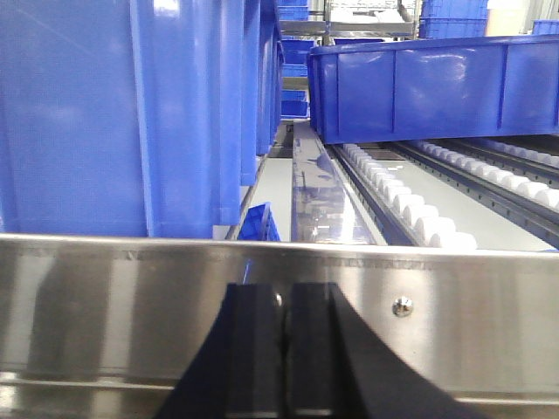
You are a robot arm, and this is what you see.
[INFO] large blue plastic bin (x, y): (437,87)
